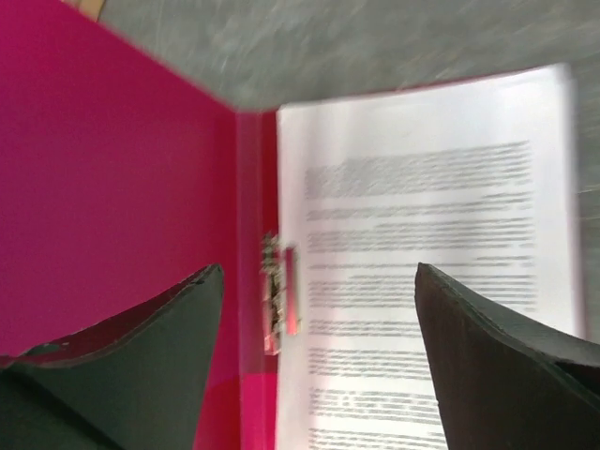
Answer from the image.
axial distance tip to the red folder (centimeters): 8
the red folder left-right relation to gripper: left
